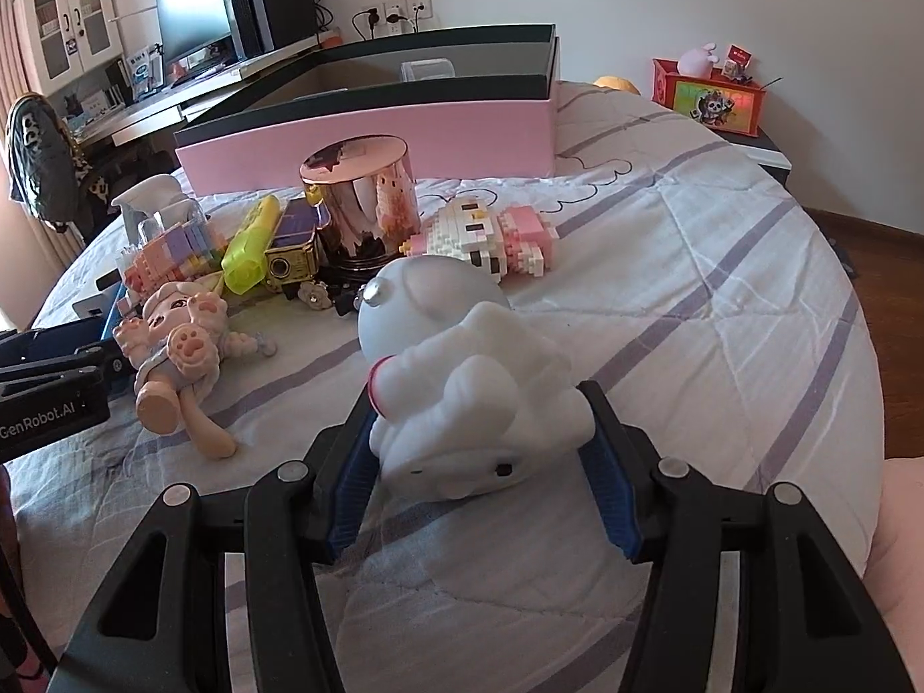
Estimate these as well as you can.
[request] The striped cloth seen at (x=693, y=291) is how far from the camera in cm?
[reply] 14.0 cm
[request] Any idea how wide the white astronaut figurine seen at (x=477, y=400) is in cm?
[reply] 4.0 cm
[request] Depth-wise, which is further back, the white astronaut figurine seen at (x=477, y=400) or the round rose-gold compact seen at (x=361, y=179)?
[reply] the round rose-gold compact
